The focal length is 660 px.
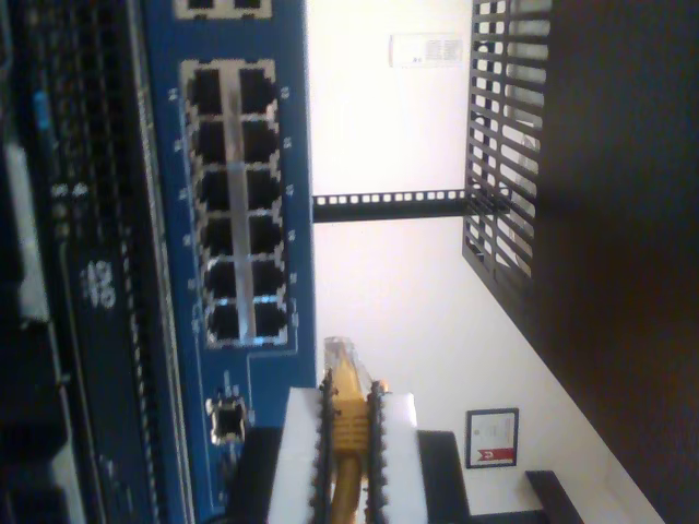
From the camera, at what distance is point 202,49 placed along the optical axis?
18.6 centimetres

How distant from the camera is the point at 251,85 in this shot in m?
0.19

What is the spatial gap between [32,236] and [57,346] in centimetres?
3.5

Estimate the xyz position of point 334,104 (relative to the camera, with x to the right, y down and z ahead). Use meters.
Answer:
(-0.083, -0.571, 2.443)

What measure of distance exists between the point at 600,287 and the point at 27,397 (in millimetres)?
281

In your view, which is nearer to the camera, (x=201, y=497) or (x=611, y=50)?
(x=201, y=497)

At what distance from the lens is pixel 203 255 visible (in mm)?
204

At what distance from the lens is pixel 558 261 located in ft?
1.37

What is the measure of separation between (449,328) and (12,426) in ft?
12.24

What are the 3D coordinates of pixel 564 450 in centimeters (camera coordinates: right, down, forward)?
(140.4, 129.4, 455.1)

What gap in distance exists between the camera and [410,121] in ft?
7.86

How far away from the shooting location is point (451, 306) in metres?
3.75

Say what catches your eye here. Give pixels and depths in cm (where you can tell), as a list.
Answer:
- blue switch (235, 218): 20.2 cm
- cable (347, 420)

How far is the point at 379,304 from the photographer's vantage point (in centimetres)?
348.9

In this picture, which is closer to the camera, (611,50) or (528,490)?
(611,50)

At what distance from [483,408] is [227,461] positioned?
4.28 m

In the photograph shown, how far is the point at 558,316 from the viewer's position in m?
0.42

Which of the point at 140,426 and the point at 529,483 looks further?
the point at 529,483
